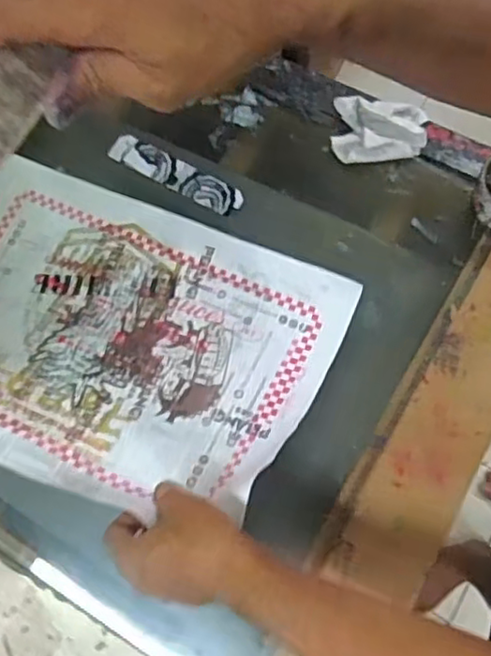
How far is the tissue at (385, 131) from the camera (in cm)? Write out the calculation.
Opposite edges: (330, 138), (427, 138)
Actual size ≈ 10.3 cm
Size in the image = 427 - 330 = 97 px
Focal length ≈ 640 px
Depth = focal length · actual size / size in the image = 640 · 10.3 / 97 = 68.0 cm
